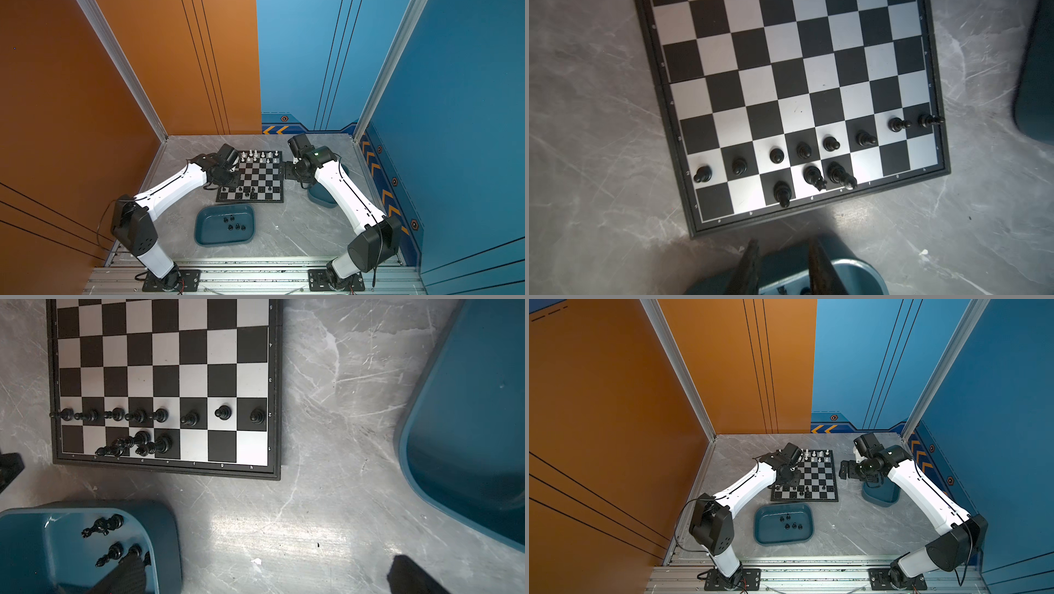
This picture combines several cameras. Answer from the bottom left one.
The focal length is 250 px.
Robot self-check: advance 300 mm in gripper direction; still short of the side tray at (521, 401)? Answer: No
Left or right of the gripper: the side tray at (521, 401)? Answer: Right
